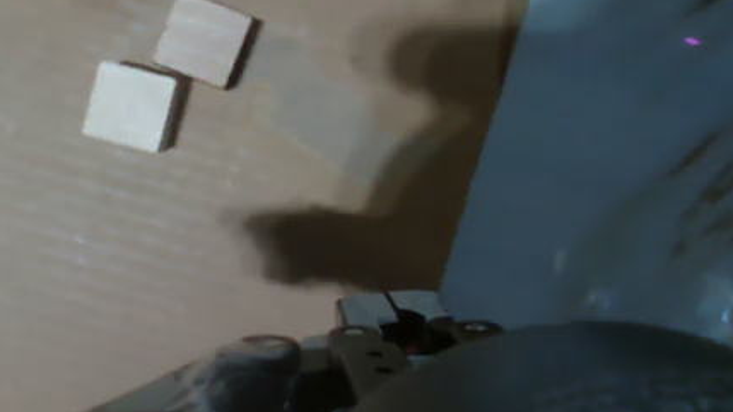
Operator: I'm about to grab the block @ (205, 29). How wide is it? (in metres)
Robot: 0.029 m
